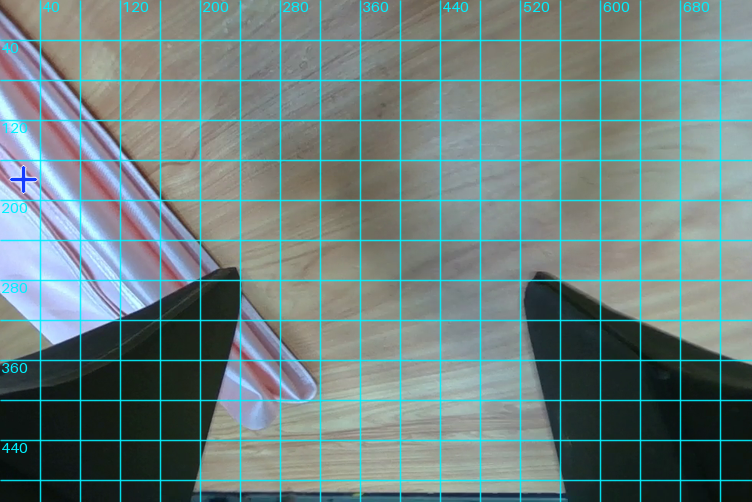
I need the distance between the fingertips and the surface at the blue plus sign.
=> The fingertips are 20.7 centimetres from the surface at the blue plus sign.
